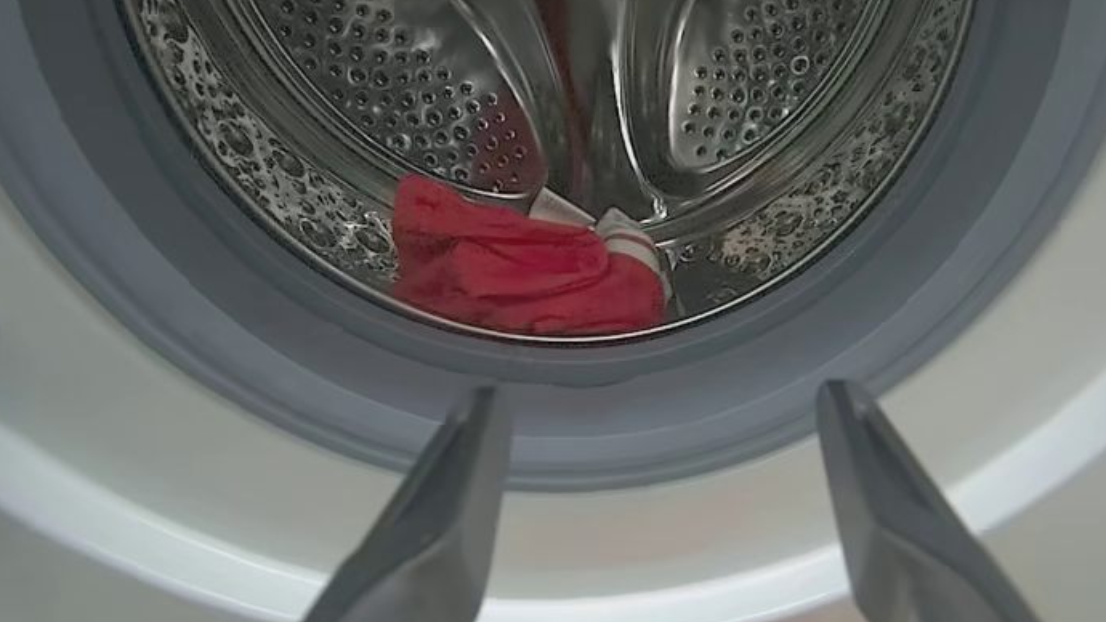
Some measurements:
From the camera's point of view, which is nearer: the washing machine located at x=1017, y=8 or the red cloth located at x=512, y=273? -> the washing machine
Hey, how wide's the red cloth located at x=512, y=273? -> 50 millimetres
